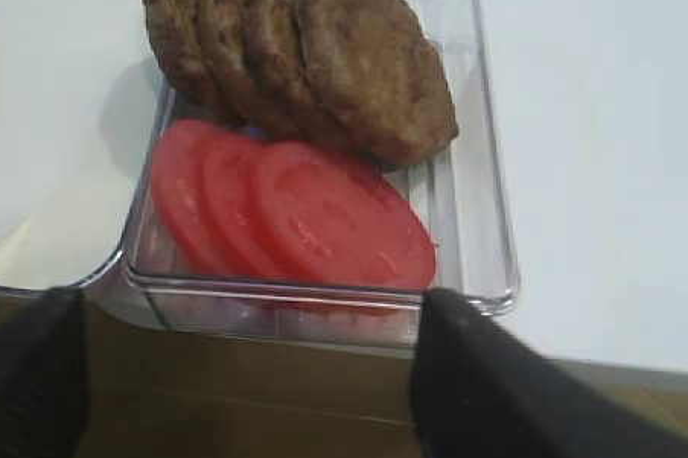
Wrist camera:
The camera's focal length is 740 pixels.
Prompt: How far are you from the tomato slice @ column 338, row 227? Measure from the fingertips. Measure in meters. A rough figure will do.
Response: 0.16

